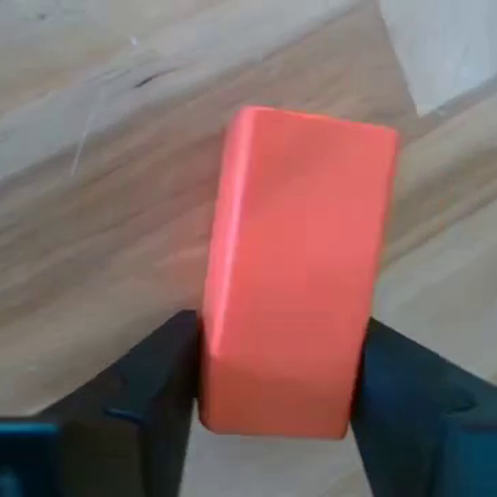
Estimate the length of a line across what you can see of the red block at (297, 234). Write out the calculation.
Physical span ≈ 6.1 cm
Opposite edges: (268, 435), (315, 115)
Span in the image = √((315 − 268)² + (435 − 115)²) = 323 px
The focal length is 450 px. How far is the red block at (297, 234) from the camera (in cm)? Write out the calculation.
Depth = focal length × physical span ÷ span in the image = 450 × 6.1 ÷ 323 = 8.5 cm
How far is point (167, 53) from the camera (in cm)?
10.2
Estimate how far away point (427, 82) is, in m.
0.119
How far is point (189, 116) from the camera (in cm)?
10.5
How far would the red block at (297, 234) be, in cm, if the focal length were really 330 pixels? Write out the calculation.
Depth = focal length × physical span ÷ span in the image = 330 × 6.1 ÷ 323 = 6.2 cm
